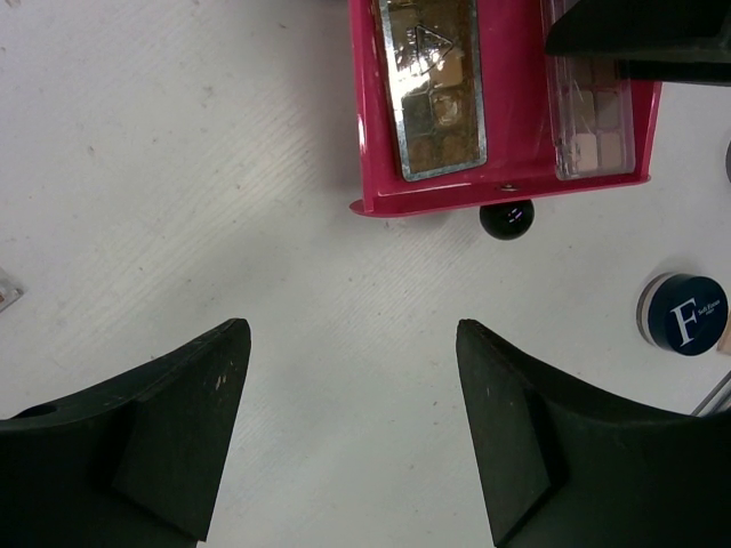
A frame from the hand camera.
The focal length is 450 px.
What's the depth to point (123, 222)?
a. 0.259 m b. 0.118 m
a. 0.259 m
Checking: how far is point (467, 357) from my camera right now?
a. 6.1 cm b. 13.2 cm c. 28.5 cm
b. 13.2 cm
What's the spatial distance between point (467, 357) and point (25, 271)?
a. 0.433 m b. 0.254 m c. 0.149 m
b. 0.254 m
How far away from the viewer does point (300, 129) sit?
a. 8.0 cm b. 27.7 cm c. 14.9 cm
b. 27.7 cm
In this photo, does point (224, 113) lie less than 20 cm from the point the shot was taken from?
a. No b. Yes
a. No
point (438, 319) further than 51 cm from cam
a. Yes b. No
b. No
